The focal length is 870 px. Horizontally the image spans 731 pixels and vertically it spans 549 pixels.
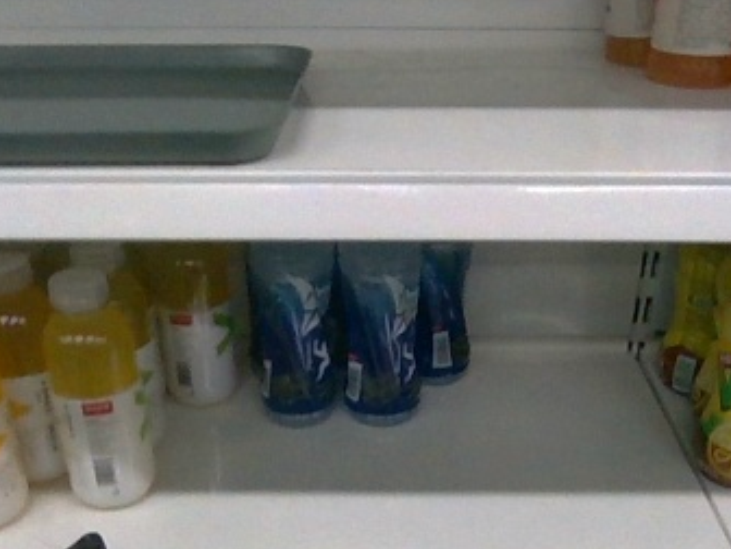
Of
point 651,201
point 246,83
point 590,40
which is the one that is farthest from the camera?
point 590,40

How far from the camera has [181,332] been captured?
767mm

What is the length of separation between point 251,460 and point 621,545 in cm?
30.9

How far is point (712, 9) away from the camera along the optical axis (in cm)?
61.4

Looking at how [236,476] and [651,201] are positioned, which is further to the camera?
[236,476]

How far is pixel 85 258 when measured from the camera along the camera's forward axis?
671 mm

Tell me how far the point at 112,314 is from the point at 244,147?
0.731ft

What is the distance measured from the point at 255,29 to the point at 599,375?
1.505ft

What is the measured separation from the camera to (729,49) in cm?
62.6

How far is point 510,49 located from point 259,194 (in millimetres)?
402

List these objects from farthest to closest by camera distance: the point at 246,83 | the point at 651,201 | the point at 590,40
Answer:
the point at 590,40
the point at 246,83
the point at 651,201

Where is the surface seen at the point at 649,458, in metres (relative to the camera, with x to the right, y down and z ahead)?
(0.244, 0.157, 0.731)

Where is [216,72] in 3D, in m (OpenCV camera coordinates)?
(-0.110, -0.149, 0.668)

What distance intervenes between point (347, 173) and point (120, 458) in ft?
1.053

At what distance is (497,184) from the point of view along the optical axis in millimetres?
461

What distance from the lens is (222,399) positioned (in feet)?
2.679

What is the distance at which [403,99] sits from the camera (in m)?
0.618

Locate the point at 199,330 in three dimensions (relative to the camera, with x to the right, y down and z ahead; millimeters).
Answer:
(-145, 49, 770)

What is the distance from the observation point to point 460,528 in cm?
65.3

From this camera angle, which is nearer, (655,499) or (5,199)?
(5,199)

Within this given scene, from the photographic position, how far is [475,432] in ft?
2.530

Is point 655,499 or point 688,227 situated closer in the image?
point 688,227

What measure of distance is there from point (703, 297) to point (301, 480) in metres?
0.391
